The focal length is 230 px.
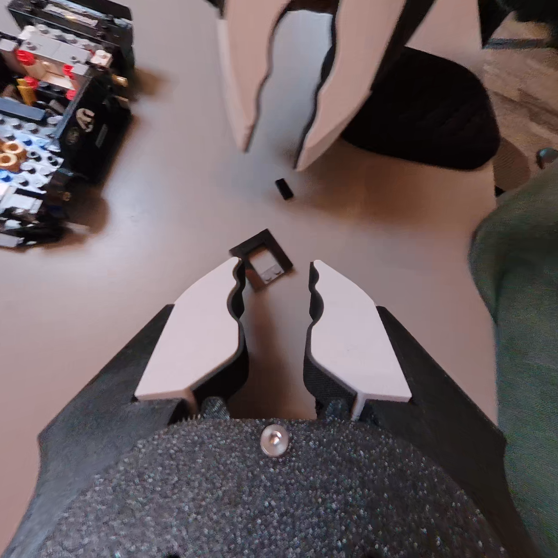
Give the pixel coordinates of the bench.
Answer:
(169, 302)

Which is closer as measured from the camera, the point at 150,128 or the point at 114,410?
the point at 114,410

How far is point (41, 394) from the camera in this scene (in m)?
0.118

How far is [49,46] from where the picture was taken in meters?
0.145

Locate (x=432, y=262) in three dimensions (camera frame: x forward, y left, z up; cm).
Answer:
(19.4, -12.7, 1.4)

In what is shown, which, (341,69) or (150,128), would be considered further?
(150,128)

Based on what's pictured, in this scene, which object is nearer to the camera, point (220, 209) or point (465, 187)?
point (220, 209)

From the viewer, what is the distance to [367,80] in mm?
119

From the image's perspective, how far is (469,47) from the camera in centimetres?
29.5

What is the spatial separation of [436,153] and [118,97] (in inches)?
10.24

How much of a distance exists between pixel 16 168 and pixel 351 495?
19.4cm

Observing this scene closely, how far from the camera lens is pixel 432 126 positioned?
20.9 cm

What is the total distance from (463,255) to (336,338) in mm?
193

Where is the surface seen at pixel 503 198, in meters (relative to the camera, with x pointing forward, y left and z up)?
(0.256, -0.245, 0.088)

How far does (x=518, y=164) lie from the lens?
333 millimetres

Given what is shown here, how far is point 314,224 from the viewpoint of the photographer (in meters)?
0.180

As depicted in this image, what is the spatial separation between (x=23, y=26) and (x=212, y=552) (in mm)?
278

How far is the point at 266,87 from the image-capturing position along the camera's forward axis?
20.7 cm
